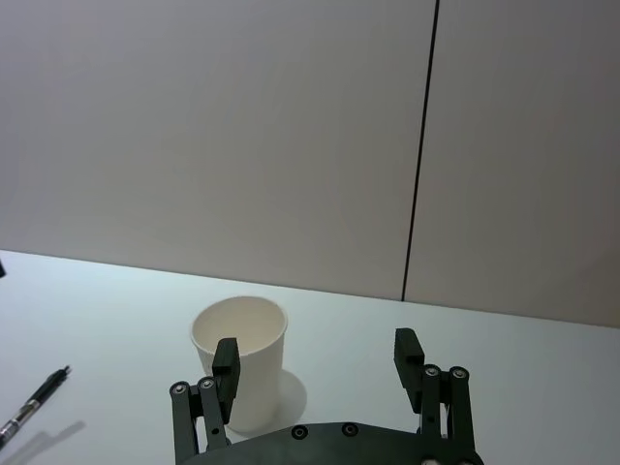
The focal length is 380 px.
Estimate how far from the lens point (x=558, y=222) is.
468 millimetres
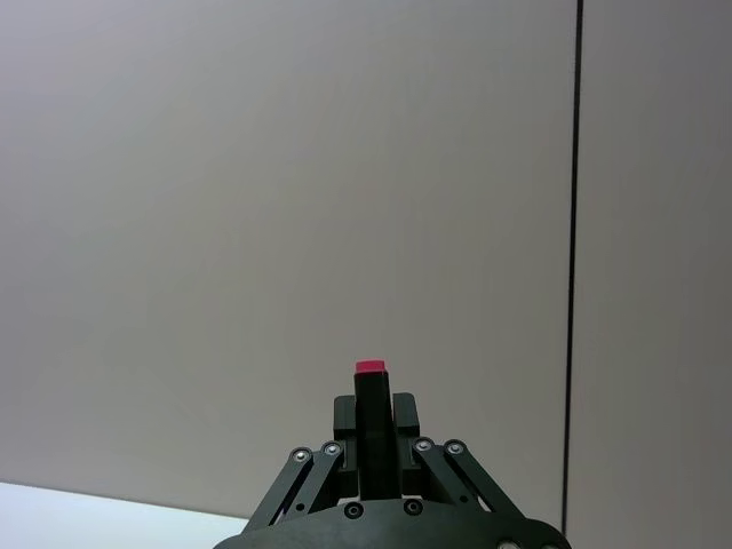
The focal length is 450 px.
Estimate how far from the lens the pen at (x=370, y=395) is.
152 millimetres
